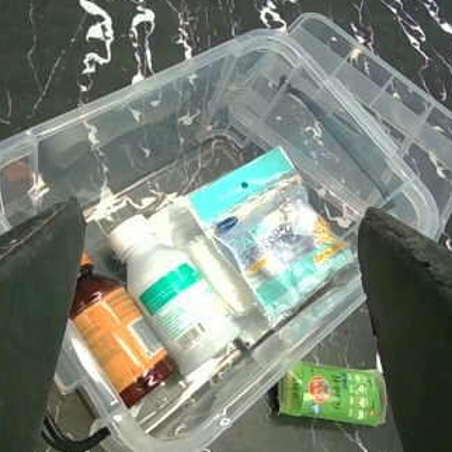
Question: Scanning the image left to right, which of the teal packet seen at (x=257, y=216) or the lid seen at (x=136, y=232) would the arm reach last?
Answer: The teal packet.

Question: If I poke the left side of the lid, as seen in the image, does it move closer to the teal packet seen at (x=257, y=216)?
Answer: Yes.

